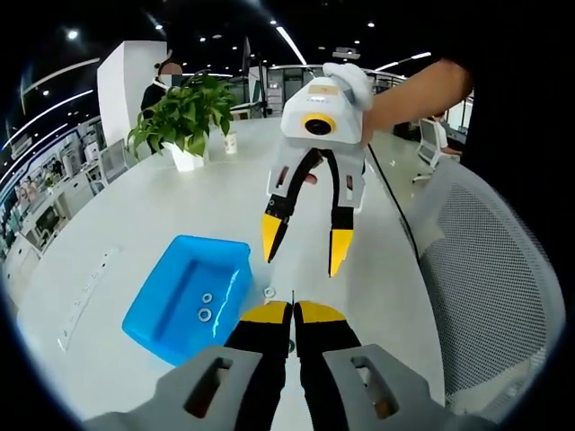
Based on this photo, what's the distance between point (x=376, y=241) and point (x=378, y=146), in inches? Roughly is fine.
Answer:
149
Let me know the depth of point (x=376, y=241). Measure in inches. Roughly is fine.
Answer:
12
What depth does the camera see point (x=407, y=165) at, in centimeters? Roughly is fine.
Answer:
261
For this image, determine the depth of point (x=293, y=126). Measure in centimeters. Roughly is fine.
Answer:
16
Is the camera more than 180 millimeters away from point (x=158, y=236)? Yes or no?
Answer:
yes
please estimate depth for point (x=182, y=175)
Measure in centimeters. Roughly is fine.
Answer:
57
